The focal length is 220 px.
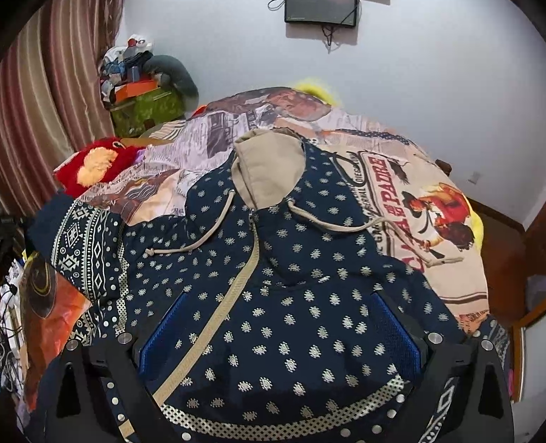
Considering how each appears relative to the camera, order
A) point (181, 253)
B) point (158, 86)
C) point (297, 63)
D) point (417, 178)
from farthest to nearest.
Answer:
point (158, 86) > point (297, 63) > point (417, 178) > point (181, 253)

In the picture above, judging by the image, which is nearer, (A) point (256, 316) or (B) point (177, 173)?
(A) point (256, 316)

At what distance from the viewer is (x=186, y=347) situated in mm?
181

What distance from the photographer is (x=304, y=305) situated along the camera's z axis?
204mm

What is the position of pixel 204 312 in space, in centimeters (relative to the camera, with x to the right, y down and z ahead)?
(-7.5, 9.8, 21.3)

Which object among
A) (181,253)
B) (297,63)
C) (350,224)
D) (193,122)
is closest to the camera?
(350,224)

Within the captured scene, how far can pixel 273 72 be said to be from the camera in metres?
1.15

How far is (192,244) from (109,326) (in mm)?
173

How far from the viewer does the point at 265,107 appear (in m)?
0.56

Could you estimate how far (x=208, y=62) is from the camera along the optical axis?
1.19m

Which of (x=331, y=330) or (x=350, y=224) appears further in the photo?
(x=350, y=224)

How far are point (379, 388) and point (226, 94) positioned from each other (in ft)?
5.49

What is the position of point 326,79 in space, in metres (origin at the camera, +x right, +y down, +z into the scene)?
(0.313, -0.862, 1.079)

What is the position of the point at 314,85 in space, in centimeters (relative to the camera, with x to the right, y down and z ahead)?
(25.1, -84.3, 113.2)

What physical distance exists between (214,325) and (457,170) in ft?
5.49

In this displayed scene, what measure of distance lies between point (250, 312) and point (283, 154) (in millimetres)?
217

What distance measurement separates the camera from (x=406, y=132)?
3.627 ft

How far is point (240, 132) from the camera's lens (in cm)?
50.2

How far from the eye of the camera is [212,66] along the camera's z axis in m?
1.21

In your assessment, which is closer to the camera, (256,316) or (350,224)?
(256,316)

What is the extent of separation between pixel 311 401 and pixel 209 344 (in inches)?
4.35

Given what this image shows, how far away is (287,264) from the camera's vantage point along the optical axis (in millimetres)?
224

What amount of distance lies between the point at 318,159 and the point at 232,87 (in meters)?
1.34
